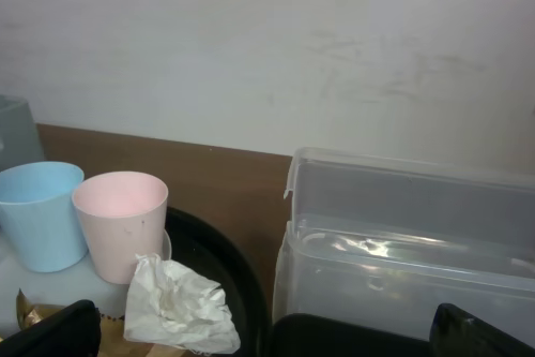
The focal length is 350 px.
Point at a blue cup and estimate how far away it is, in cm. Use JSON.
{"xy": [27, 192], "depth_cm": 31.7}
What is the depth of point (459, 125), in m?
0.561
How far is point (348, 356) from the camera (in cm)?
26.2
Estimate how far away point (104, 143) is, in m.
0.617
